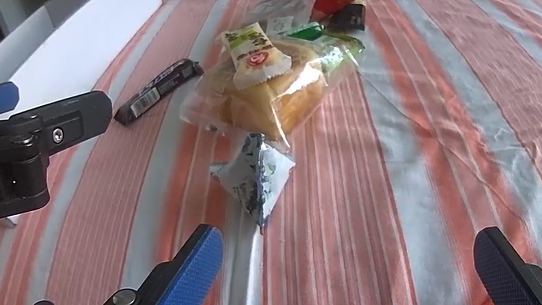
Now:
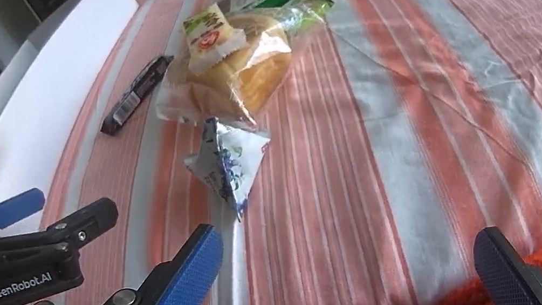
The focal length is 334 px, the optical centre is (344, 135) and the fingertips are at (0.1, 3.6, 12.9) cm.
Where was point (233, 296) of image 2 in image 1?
[247, 304]
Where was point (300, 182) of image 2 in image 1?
[322, 207]
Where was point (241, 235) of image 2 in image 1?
[260, 248]
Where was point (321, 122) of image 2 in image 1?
[345, 157]
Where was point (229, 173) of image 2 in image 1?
[260, 188]
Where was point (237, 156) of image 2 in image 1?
[269, 173]
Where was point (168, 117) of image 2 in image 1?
[190, 121]
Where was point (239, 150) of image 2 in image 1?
[273, 168]
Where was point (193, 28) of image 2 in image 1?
[239, 42]
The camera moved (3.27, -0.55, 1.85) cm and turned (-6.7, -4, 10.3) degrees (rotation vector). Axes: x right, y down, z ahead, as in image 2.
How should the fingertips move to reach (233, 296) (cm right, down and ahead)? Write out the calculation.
In image 1: (247, 304)
Lens distortion: too large to triangulate
Estimated depth ~ 15.9 cm
Right of the camera ~ -6.0 cm
Down from the camera ~ 8.7 cm
From the fingertips = (right, down, depth) - fingertips = (-6.0, 8.7, 15.9) - (0.1, 3.6, 12.9) = (-6.1, 5.1, 3.0) cm
Between the fingers? no
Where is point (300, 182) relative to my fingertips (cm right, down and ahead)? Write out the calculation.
In image 1: (322, 207)
Lens distortion: small
With the camera's turn undone = (322, 207) rotated by (6.7, 4, -10.3) degrees = (355, 168)
Shift in x = 355 - 300 = 55 px
Pixels from centre = 355 - 344 = 11 px
Depth = (focal length * move right - pixels from centre * move ahead) / shift = (334 * 3.27 - 11 * 1.85) / 55 = (1092.18 - 20.35) / 55 = 1071.83 / 55 = 19.5 cm
Right of the camera = (x - centre x) * depth / focal length = (300 - 344) * 19.5 / 334 = -2.6 cm
Down from the camera = (y - centre y) * depth / focal length = (182 - 135) * 19.5 / 334 = 2.7 cm
From the fingertips = (right, down, depth) - fingertips = (-2.6, 2.7, 19.5) - (0.1, 3.6, 12.9) = (-2.7, -0.9, 6.6) cm
Between the fingers? no
